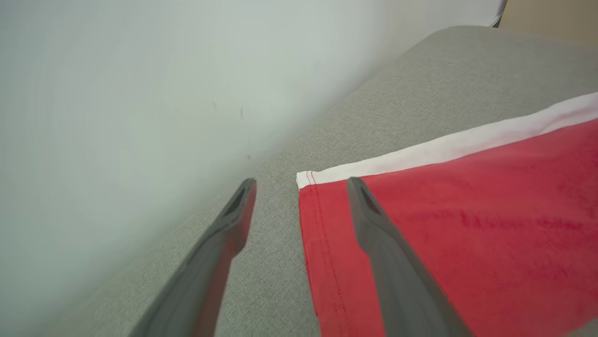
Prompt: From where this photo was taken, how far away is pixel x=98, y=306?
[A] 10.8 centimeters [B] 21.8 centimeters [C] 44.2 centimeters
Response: [B]

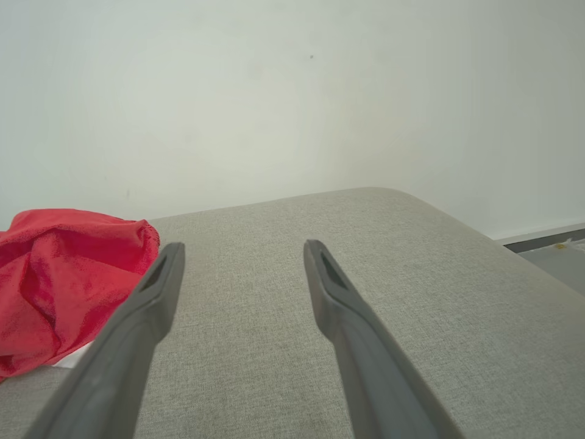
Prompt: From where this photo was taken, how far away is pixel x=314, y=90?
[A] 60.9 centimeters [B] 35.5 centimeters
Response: [A]

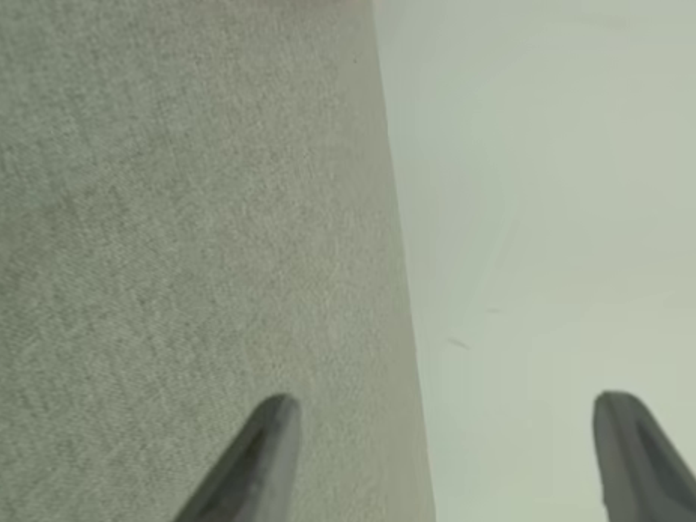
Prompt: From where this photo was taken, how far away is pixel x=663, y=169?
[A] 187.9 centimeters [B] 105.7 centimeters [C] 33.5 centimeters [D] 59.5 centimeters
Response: [D]

